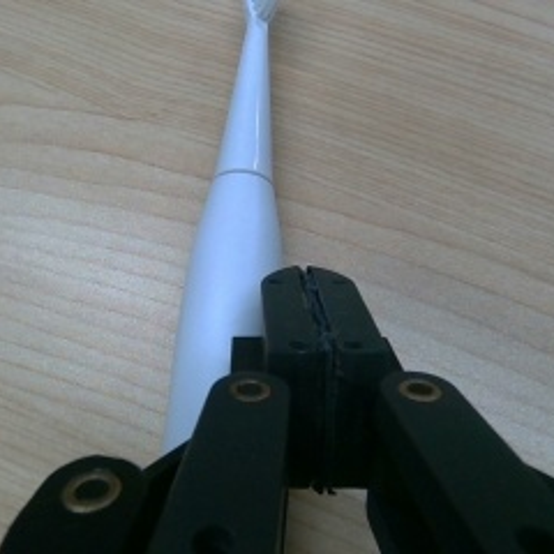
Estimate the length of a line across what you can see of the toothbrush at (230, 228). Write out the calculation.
Real span ≈ 1.9 cm
Endpoints: (200, 222), (279, 239)
Span in the image = √((279 - 200)² + (239 - 222)²) = 81 px
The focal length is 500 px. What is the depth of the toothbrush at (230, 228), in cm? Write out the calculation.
Depth = focal length × real span / span in the image = 500 × 1.9 / 81 = 11.7 cm
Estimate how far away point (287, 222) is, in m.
0.14
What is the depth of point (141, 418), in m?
0.12
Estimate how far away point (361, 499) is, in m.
0.11
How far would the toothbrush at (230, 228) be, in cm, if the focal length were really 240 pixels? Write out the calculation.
Depth = focal length × real span / span in the image = 240 × 1.9 / 81 = 5.6 cm
